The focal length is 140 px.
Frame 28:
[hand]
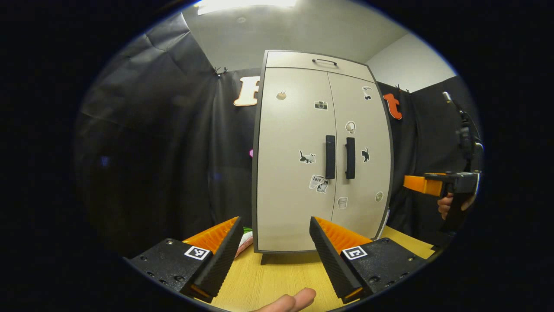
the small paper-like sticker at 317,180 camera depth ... 15.8 inches.
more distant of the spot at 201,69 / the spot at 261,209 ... The spot at 201,69.
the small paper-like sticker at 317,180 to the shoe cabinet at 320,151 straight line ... 3.9 inches.
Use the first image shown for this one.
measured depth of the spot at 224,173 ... 32.1 inches.
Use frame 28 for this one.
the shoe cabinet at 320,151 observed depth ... 15.9 inches.
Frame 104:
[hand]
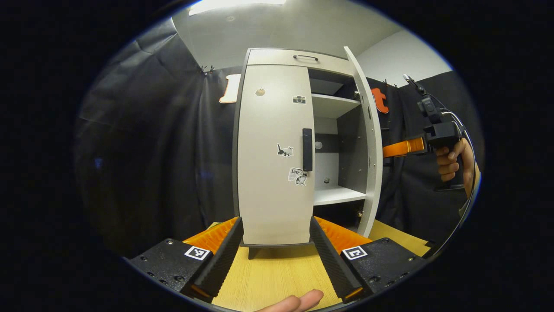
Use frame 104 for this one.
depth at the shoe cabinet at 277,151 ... 16.5 inches.
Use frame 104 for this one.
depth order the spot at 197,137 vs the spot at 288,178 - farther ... The spot at 197,137.
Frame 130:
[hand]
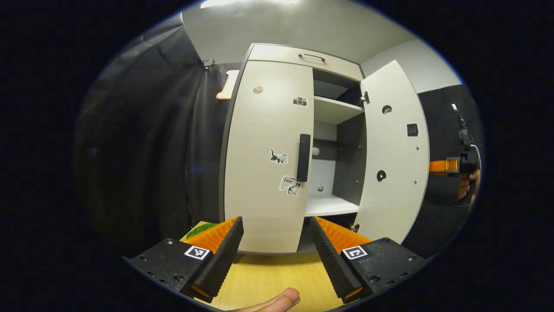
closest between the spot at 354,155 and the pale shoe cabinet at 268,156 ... The pale shoe cabinet at 268,156.
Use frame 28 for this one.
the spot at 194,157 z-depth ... 26.8 inches.
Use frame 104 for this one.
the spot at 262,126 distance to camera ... 16.5 inches.
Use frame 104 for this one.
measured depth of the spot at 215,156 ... 32.0 inches.
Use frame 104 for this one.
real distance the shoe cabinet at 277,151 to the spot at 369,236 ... 26.7 inches.
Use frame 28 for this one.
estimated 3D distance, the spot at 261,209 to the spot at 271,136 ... 10.0 inches.
